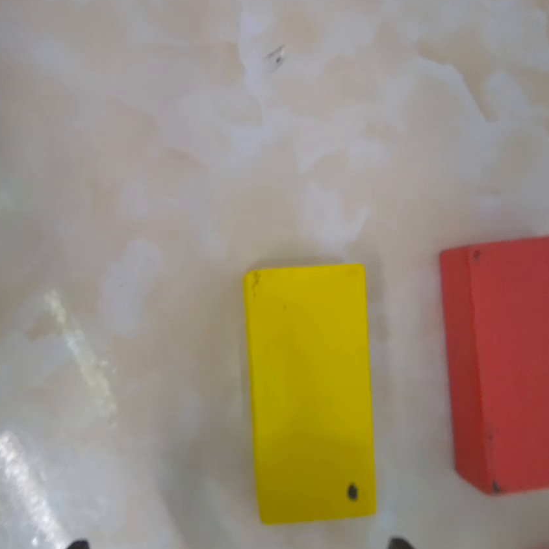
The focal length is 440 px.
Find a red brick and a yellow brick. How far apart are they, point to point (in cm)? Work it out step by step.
Red brick: pixel (520, 361), depth ≈ 10.8 cm
Yellow brick: pixel (309, 394), depth ≈ 10.5 cm
Offset across the image ≈ 5.3 cm
Depth offset = 10.8 - 10.5 = 0.3 cm
Distance = √(offset across the image² + depth offset²) = √(5.3² + 0.3²) = 5.3 cm
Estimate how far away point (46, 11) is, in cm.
11.2
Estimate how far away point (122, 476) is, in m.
0.118
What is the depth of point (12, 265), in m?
0.115
